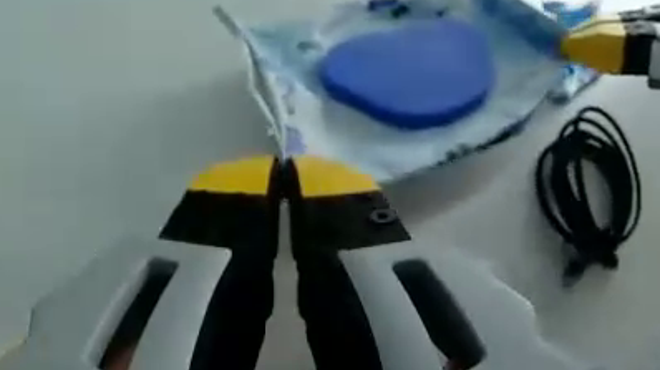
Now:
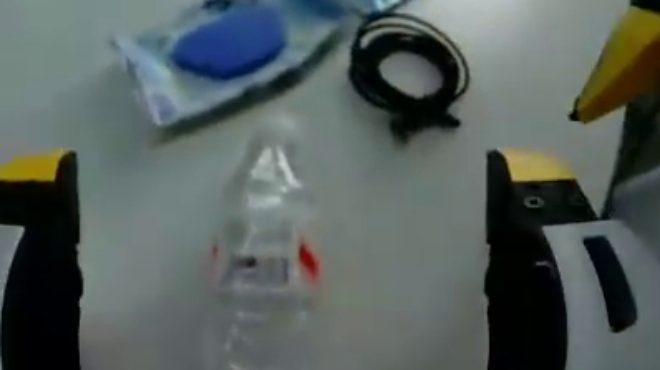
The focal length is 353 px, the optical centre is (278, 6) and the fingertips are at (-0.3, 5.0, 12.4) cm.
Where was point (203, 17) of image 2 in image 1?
[364, 23]
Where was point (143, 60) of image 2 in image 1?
[273, 72]
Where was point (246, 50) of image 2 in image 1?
[439, 86]
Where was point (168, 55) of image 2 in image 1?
[313, 72]
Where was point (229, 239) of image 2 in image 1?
out of view
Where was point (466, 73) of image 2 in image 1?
[636, 214]
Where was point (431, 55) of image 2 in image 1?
[610, 176]
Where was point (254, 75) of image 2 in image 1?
[455, 129]
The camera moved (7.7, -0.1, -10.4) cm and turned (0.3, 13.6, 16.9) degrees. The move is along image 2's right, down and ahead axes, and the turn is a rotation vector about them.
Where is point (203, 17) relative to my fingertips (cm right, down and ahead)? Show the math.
In image 1: (364, 23)
Lens distortion: small
Corrected for the turn = (364, 23) rotated by (-0.3, -13.6, -16.9) degrees = (281, 11)
Shift in x = 281 - 203 = 78 px
Pixels from centre = 281 - 278 = 3 px
Depth = (focal length × move right - pixels from centre × move ahead) / shift = (353 × 7.7 - 3 × (-10.4)) / 78 = (2718.1 - (-31.2)) / 78 = 2749.3 / 78 = 35.2 cm
Right of the camera ≈ -7.7 cm
Down from the camera ≈ 1.1 cm
From the fingertips = (right, down, depth) - fingertips = (-7.7, 1.1, 35.2) - (-0.3, 5.0, 12.4) = (-7.4, -3.9, 22.8) cm
Between the fingers? no
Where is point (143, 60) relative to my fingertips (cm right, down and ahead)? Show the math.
In image 1: (273, 72)
Lens distortion: too large to triangulate
Depth ≈ 27.8 cm
Right of the camera ≈ -11.4 cm
Down from the camera ≈ 4.5 cm
From the fingertips = (right, down, depth) - fingertips = (-11.4, 4.5, 27.8) - (-0.3, 5.0, 12.4) = (-11.1, -0.5, 15.4) cm
Between the fingers? no
